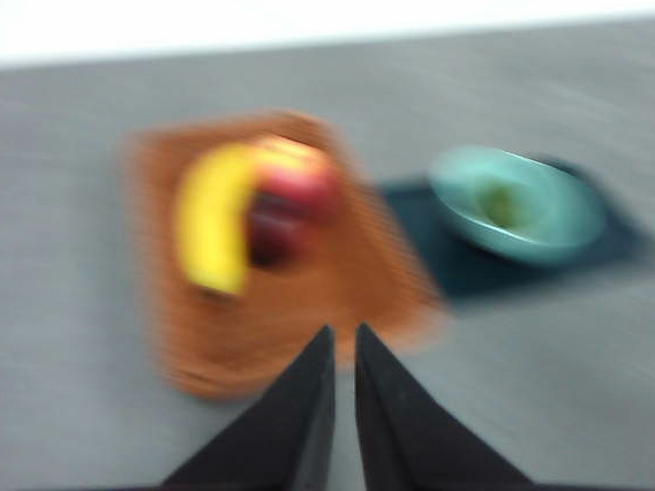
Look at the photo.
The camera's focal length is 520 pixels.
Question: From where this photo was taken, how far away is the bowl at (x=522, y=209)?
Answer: 51 centimetres.

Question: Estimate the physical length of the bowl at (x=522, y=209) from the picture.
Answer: 19 centimetres.

